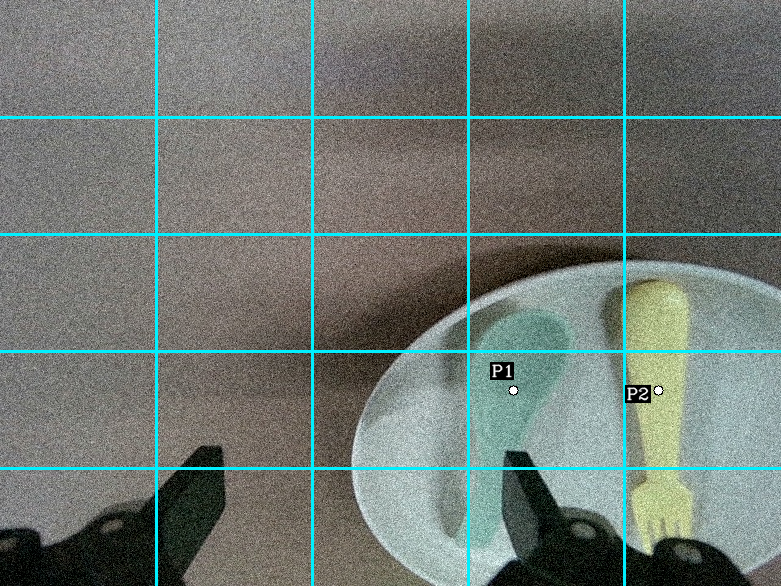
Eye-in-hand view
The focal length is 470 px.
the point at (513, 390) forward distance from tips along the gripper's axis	0.028 m
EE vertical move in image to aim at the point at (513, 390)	up
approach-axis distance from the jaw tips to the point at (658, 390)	0.027 m
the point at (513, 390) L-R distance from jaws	0.058 m to the right
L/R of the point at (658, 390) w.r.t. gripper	right
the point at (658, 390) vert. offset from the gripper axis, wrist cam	0.023 m up
